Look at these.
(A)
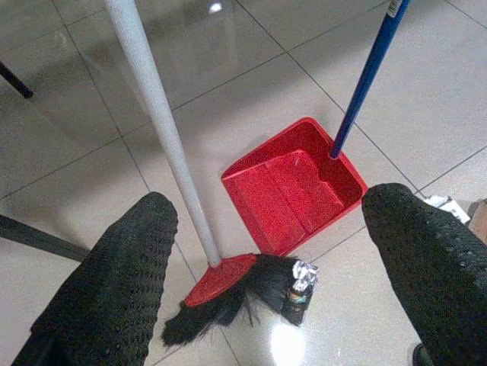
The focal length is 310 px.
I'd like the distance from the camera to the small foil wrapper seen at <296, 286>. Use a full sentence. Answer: The camera sees the small foil wrapper seen at <296, 286> at a depth of 644 mm.
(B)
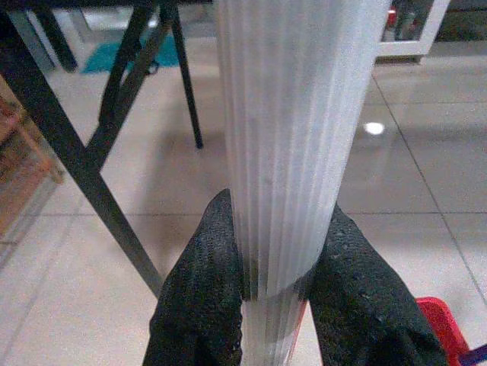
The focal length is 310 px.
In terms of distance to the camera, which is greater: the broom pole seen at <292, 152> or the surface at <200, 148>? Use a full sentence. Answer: In this photo, of the broom pole seen at <292, 152> and the surface at <200, 148>, the more distant one is the surface at <200, 148>.
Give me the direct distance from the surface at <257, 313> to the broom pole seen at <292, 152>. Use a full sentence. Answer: The actual distance between the surface at <257, 313> and the broom pole seen at <292, 152> is close to 51 mm.
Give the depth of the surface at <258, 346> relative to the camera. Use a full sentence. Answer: Seen from the camera, the surface at <258, 346> lies at a depth of 103 mm.
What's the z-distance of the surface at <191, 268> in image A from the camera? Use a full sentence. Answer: Seen from the camera, the surface at <191, 268> in image A lies at a depth of 701 mm.
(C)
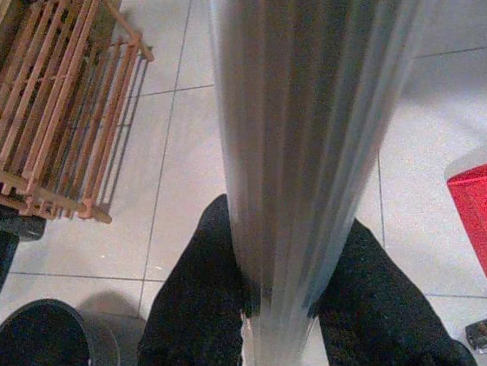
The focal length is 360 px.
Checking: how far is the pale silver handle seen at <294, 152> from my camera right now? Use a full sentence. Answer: The pale silver handle seen at <294, 152> has a depth from the camera of 61 mm.
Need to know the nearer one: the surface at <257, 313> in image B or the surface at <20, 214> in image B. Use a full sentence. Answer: The nearer to the camera, of the surface at <257, 313> in image B and the surface at <20, 214> in image B, is the surface at <257, 313> in image B.
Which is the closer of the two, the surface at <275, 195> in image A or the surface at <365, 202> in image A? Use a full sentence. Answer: Comparing how far the surface at <275, 195> in image A and the surface at <365, 202> in image A are from the camera, the nearer is the surface at <365, 202> in image A.
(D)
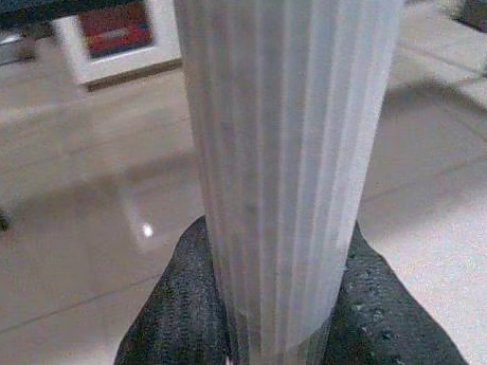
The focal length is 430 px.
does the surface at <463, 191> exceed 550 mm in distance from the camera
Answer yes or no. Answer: Yes
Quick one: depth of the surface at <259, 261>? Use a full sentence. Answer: The scene depth at the surface at <259, 261> is 59 mm.
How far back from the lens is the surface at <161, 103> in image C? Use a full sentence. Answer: Along the camera's viewing axis, the surface at <161, 103> in image C is 1037 mm out.
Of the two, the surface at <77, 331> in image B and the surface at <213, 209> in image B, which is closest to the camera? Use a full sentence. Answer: Between the surface at <213, 209> in image B and the surface at <77, 331> in image B, the nearer to the camera turns out to be the surface at <213, 209> in image B.
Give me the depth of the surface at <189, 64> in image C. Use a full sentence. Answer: Relative to the camera, the surface at <189, 64> in image C sits at a depth of 1050 mm.
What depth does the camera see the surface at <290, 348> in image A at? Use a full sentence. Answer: Looking through the camera, the surface at <290, 348> in image A is about 632 mm away.
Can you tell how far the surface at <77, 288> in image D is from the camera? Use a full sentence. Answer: Along the camera's viewing axis, the surface at <77, 288> in image D is 890 mm out.
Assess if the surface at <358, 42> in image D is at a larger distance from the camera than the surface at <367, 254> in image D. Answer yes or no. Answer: No
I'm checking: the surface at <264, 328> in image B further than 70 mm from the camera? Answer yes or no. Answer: Yes
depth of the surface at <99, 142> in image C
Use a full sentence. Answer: In camera coordinates, the surface at <99, 142> in image C has a depth of 966 mm.
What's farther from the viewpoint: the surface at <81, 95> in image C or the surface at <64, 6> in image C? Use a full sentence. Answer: For the surface at <81, 95> in image C versus the surface at <64, 6> in image C, the deeper object is the surface at <81, 95> in image C.
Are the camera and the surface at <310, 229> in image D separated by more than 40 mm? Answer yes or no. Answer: Yes
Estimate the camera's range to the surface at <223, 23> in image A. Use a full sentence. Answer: The range from the camera to the surface at <223, 23> in image A is 1002 mm.
